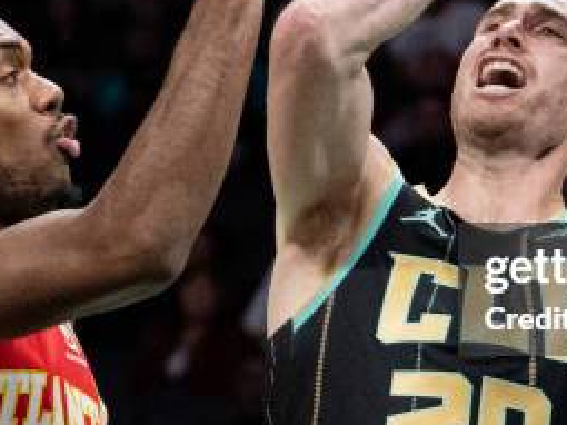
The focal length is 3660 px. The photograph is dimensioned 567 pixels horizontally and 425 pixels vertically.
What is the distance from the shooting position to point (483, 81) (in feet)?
22.1

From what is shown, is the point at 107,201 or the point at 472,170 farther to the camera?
the point at 472,170

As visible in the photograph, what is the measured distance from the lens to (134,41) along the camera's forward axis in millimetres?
18984

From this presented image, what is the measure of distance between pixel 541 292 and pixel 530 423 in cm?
29

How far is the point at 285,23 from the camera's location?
6.14 meters

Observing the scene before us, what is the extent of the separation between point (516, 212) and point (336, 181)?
0.48 m

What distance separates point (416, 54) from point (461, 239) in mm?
11308

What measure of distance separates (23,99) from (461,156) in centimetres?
86

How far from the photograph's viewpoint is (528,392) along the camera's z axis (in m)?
6.13

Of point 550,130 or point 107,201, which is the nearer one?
point 107,201

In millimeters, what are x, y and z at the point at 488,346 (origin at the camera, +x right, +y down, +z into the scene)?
(346, 226, 6198)

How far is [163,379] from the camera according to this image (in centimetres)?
1588

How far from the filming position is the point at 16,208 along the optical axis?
252 inches

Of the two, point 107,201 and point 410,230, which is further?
point 410,230

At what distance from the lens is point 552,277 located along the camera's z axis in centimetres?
635

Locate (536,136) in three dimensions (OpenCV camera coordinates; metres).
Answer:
(0.47, -0.14, 6.72)

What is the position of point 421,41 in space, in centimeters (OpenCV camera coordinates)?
(67, -83, 1778)

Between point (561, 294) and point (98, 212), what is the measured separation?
1.26m

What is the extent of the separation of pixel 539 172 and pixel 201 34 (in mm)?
1505

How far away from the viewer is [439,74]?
55.5ft

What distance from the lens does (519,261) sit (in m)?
6.39
